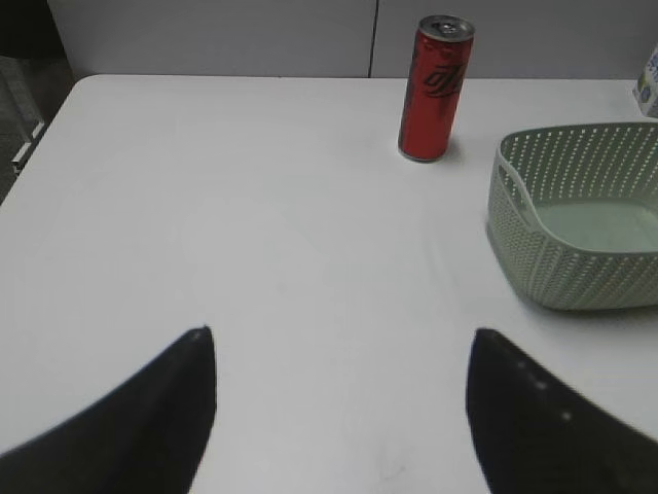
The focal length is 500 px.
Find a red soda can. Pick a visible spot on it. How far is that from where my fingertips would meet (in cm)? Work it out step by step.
Where the fingertips would meet: pixel (338, 363), depth ~ 12.0 cm
Red soda can: pixel (435, 89), depth ~ 50.0 cm
Forward = object depth - fingertip depth = 50.0 - 12.0 = 38.0 cm
Right of the fingertips ~ 10.2 cm
Down from the fingertips ~ -17.1 cm
Total distance = sqrt(forward**2 + right**2 + down**2) = sqrt(38.0**2 + 10.2**2 + (-17.1)**2) = 42.9 cm
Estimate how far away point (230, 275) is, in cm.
44.2
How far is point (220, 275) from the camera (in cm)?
44.3
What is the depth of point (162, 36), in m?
0.66
